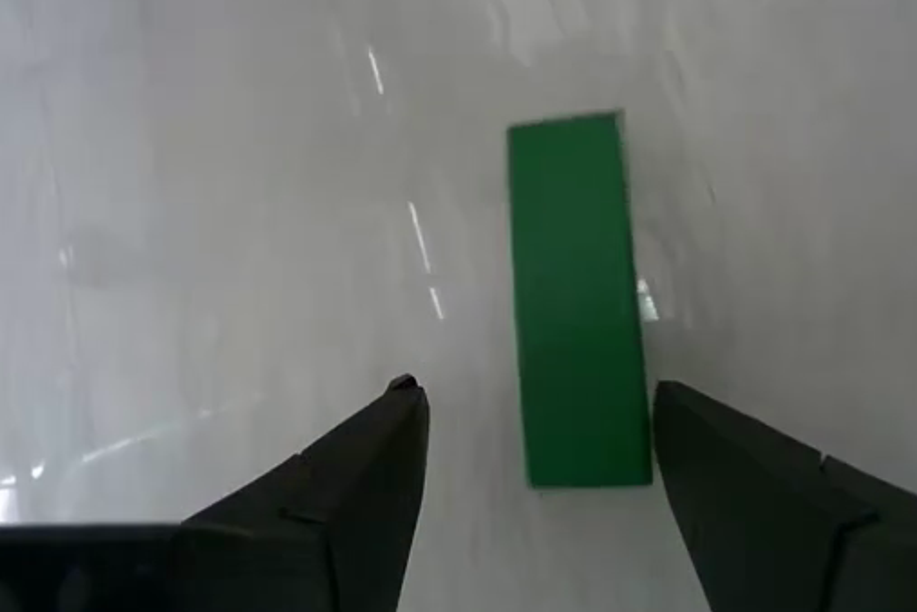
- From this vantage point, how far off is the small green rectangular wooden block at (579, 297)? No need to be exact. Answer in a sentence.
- I'd say 5 inches.
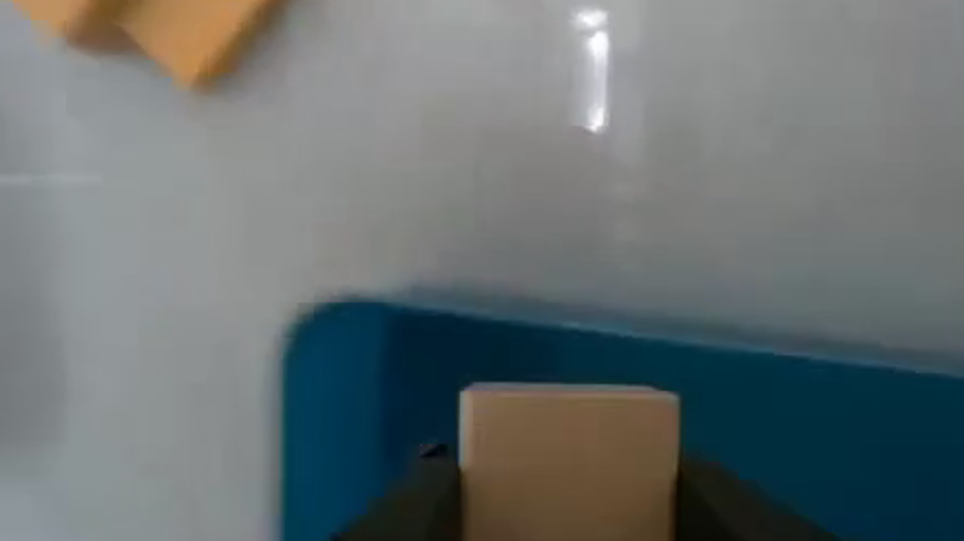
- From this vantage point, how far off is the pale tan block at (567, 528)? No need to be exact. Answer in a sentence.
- I'd say 4 inches.
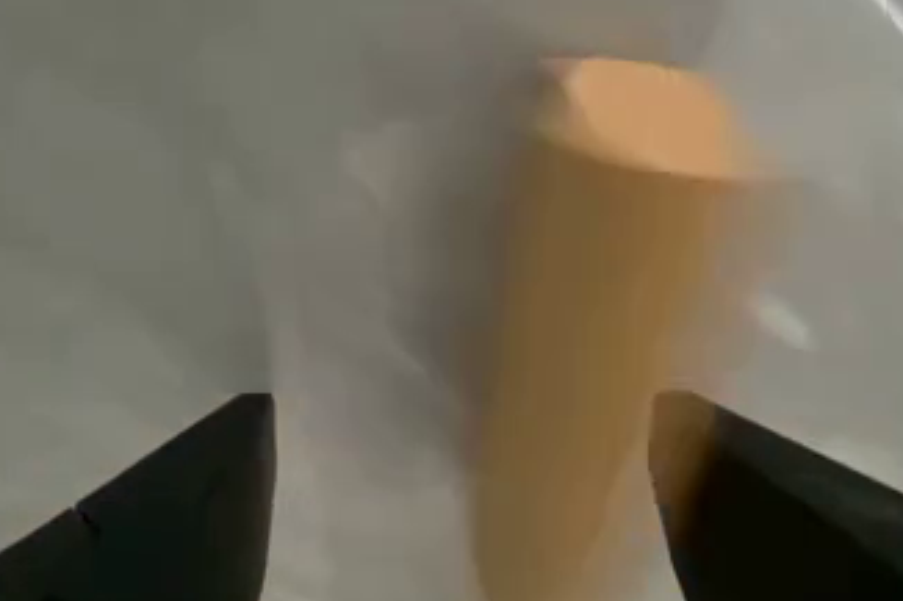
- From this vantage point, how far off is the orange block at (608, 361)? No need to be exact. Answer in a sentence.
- I'd say 4 inches.
